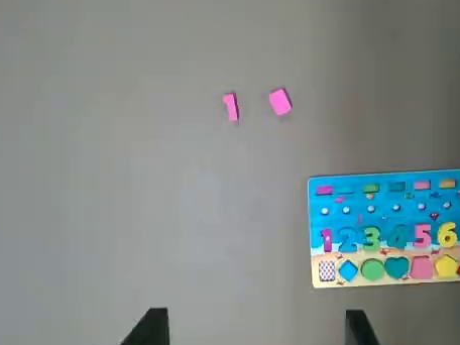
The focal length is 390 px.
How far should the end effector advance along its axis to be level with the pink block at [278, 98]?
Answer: 422 mm
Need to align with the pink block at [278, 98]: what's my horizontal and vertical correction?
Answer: right by 1 mm, up by 136 mm
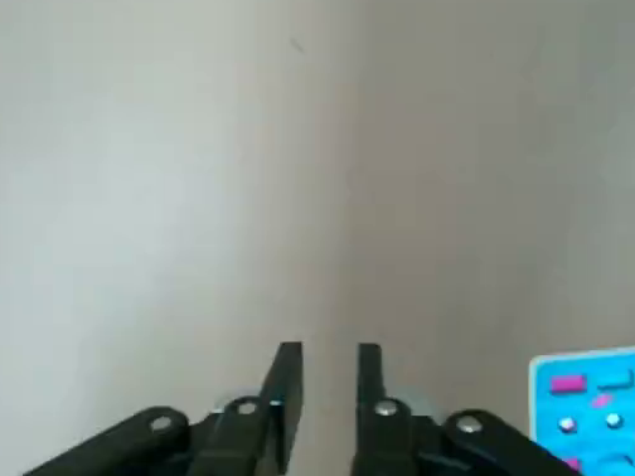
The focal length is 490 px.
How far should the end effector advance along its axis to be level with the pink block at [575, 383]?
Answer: 166 mm
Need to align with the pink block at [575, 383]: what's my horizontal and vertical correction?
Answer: right by 153 mm, down by 88 mm
